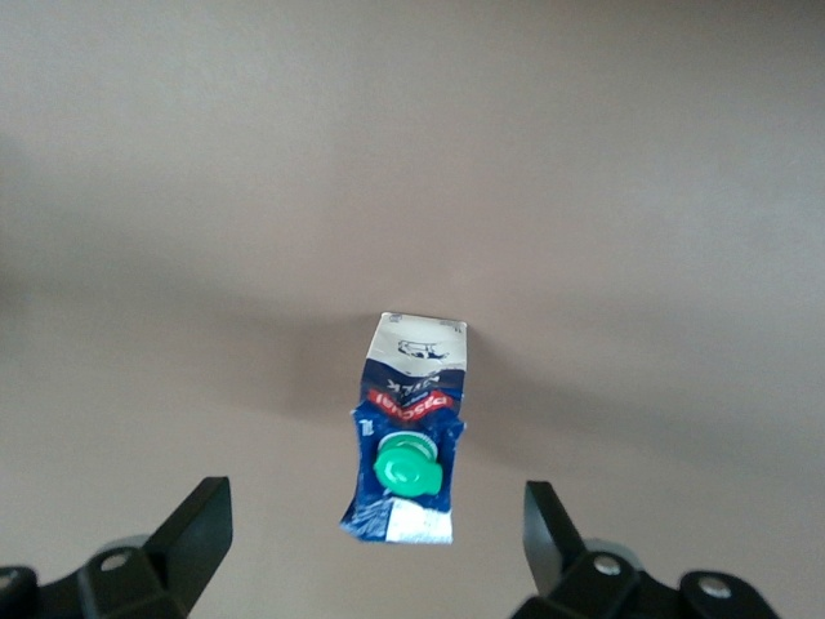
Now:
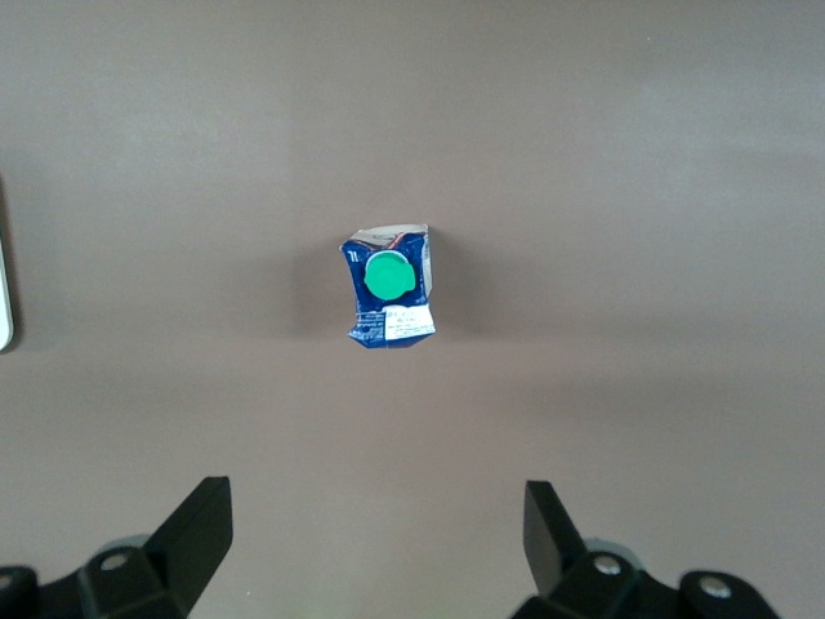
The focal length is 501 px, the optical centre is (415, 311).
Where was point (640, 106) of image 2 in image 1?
[760, 241]
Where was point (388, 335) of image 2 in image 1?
[391, 534]
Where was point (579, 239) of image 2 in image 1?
[644, 378]
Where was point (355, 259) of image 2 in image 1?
[368, 432]
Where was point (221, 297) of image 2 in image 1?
[210, 350]
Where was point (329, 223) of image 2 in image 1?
[351, 297]
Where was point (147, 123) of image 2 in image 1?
[158, 135]
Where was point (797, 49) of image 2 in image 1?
out of view
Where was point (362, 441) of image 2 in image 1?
[340, 538]
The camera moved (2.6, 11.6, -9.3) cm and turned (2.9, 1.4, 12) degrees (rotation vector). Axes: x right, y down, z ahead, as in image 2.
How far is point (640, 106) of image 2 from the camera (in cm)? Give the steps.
Match in image 1: (760, 241)
Lens distortion: small
Without the rotation = (760, 241) rotated by (-2.9, -1.4, -12) degrees = (721, 200)
Shift in y = 200 - 106 = 94 px
Pixels from centre = 200 - 311 = -111 px
Depth = (focal length · move down - pixels from centre · move ahead) / shift = (501 · 11.6 - (-111) · (-9.3)) / 94 = (5811.6 - 1032.3) / 94 = 4779.3 / 94 = 50.8 cm
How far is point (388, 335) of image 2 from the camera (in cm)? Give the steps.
Match in image 1: (391, 534)
Lens distortion: small
Without the rotation = (391, 534) rotated by (-2.9, -1.4, -12) degrees = (429, 566)
Shift in y = 566 - 335 = 231 px
Pixels from centre = 566 - 311 = 255 px
Depth = (focal length · move down - pixels from centre · move ahead) / shift = (501 · 11.6 - 255 · (-9.3)) / 231 = (5811.6 - (-2371.5)) / 231 = 8183.1 / 231 = 35.4 cm
